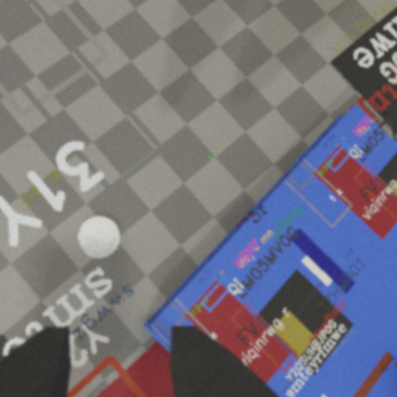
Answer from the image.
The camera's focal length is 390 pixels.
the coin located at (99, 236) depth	17 centimetres
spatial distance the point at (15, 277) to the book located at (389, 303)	17 centimetres
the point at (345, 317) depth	19 centimetres
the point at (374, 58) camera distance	24 centimetres
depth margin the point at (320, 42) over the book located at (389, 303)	4 centimetres
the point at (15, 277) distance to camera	16 centimetres
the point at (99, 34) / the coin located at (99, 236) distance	10 centimetres
